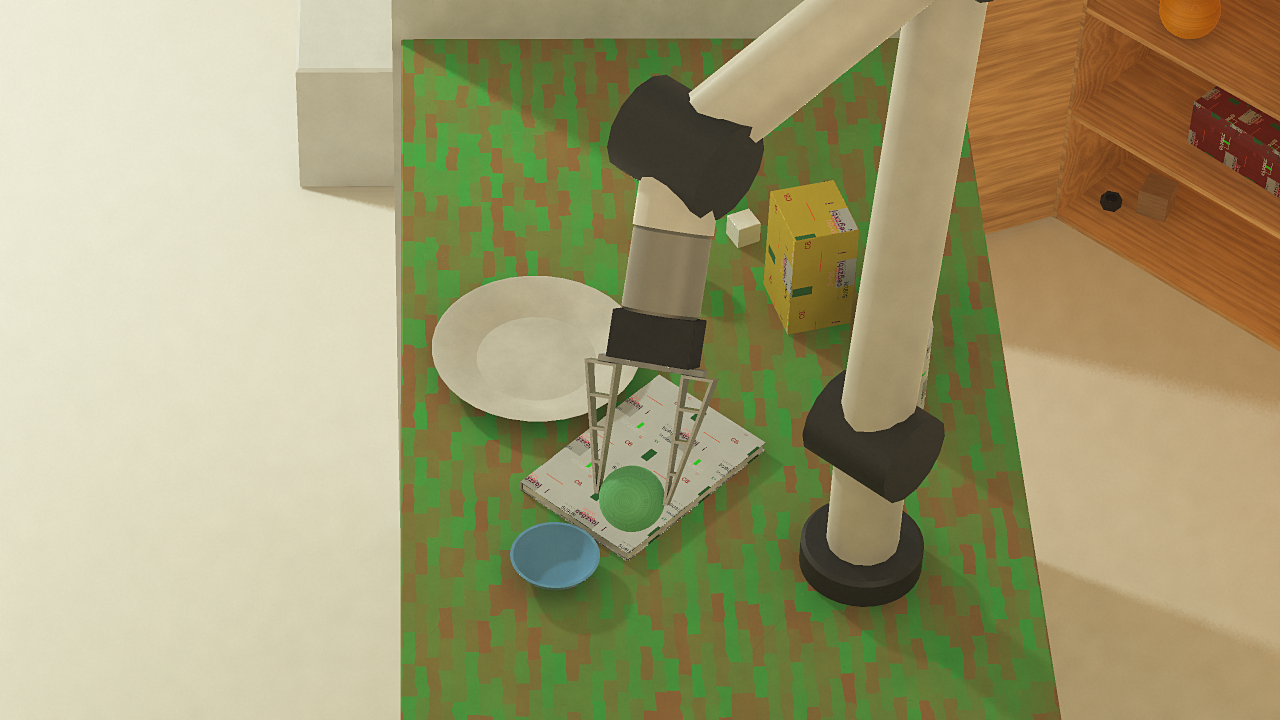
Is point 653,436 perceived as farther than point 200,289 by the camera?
No

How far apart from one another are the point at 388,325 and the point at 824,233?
1.315 meters

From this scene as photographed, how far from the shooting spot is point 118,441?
16.184 ft

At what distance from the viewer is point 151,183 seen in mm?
5285

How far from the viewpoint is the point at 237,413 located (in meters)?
4.976

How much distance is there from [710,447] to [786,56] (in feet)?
2.258

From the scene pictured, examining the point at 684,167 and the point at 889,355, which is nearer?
the point at 684,167

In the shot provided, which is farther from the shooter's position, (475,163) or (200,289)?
(200,289)

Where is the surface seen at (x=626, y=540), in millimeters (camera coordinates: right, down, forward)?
(-13, 174, 3746)

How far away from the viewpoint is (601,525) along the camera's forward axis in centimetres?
375.9

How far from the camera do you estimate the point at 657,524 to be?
148.13 inches

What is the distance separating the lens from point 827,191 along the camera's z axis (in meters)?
3.939

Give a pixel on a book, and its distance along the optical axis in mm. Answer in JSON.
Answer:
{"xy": [649, 450], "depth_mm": 3834}

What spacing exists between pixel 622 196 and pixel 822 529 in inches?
21.54

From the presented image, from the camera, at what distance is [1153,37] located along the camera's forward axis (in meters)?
4.996

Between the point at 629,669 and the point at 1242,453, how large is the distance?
1559 mm

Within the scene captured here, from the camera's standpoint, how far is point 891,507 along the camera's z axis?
3.653m

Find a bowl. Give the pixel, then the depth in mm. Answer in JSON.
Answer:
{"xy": [555, 555], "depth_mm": 3739}

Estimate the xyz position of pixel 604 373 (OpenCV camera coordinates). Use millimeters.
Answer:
(-36, 14, 3913)
